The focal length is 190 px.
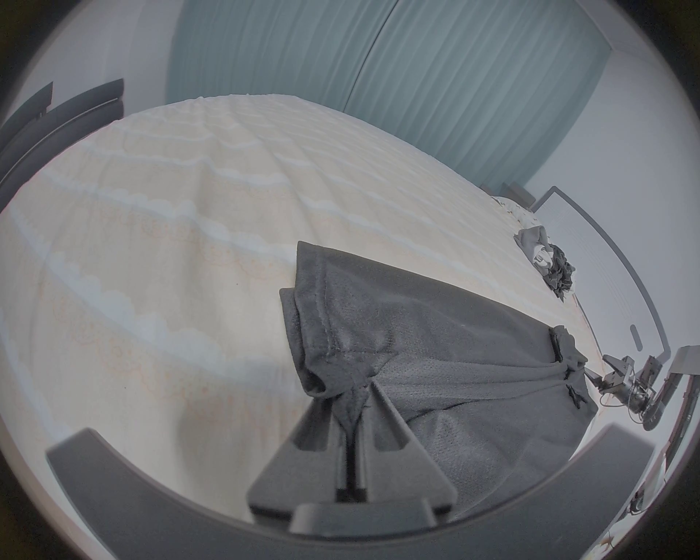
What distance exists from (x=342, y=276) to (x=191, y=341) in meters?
0.093

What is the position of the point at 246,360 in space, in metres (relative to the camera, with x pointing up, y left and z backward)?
(-0.038, 0.048, -0.079)

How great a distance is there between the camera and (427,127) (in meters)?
1.106

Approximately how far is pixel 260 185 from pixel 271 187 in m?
0.011

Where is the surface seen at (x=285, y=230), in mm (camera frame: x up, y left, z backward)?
(37, 47, -136)

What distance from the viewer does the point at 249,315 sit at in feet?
0.305

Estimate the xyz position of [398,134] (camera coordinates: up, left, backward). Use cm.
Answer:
(108.9, -37.7, -118.1)

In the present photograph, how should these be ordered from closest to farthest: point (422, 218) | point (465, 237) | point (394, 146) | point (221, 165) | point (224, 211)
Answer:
point (224, 211) → point (221, 165) → point (422, 218) → point (465, 237) → point (394, 146)

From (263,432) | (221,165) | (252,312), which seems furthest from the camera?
(221,165)

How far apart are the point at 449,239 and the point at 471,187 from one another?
0.923 meters

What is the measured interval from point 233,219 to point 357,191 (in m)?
0.153

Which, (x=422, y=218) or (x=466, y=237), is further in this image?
(x=466, y=237)

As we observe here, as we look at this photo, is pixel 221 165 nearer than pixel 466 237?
Yes

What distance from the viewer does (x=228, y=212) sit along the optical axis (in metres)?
0.124

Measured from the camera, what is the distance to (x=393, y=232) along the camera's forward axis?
198 mm

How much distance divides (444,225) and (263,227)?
27.0cm

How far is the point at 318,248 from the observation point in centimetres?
12.7

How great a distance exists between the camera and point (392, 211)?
0.227 metres

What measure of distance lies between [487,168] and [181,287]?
201.3 centimetres

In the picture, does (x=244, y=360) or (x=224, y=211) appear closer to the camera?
(x=244, y=360)

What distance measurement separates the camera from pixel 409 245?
7.65 inches

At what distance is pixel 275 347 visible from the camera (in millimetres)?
88

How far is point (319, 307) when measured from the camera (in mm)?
104
